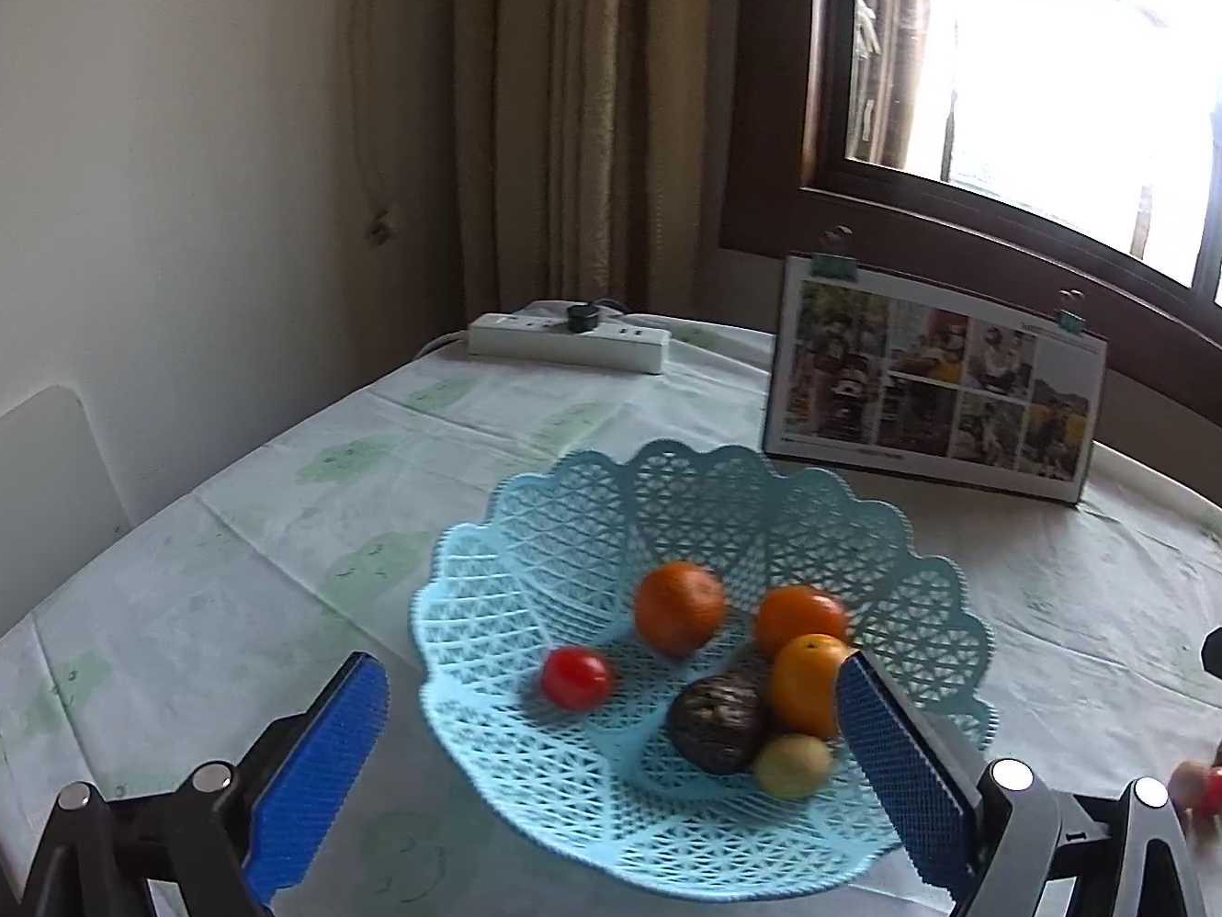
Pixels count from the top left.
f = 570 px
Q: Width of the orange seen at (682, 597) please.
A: Around 0.037 m.
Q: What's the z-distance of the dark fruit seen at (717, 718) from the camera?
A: Around 0.184 m.
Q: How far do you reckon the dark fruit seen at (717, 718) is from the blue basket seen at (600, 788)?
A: Around 0.048 m.
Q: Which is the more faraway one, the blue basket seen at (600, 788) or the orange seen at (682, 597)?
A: The orange.
